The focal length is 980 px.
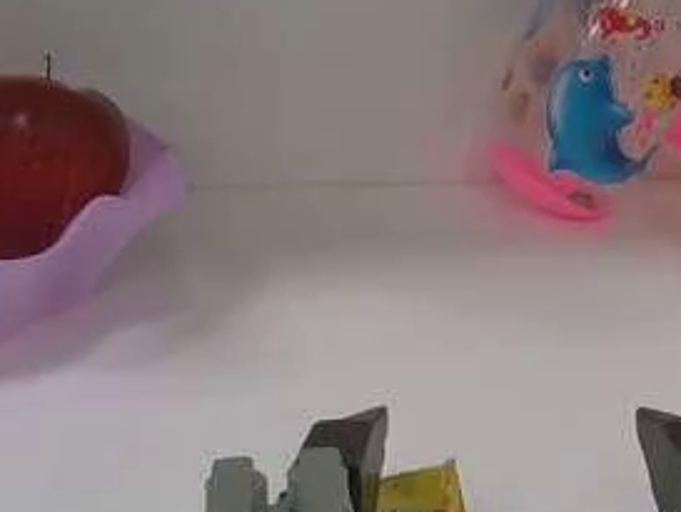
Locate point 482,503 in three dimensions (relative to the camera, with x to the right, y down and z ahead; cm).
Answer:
(4.6, 7.9, 31.4)

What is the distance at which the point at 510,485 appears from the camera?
12.72 inches

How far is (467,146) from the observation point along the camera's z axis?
61.0 centimetres

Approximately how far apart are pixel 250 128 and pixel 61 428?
26.3 cm

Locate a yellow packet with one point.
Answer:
(425, 493)

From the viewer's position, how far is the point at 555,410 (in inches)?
14.52

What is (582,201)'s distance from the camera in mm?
563

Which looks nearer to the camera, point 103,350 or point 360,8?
point 103,350

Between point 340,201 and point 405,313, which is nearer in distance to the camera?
point 405,313

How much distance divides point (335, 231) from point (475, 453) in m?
0.21

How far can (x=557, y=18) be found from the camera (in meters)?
0.55

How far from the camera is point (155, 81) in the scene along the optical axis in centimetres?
53.9

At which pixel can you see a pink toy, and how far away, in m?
(619, 73), 0.512 m

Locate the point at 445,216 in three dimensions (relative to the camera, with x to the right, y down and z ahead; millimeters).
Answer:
(61, -23, 558)

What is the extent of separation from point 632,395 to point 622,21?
0.22m

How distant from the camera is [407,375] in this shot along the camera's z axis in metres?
0.39

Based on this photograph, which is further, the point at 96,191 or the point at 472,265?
the point at 472,265

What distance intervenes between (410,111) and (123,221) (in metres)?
0.25

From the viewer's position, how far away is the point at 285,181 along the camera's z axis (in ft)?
1.91
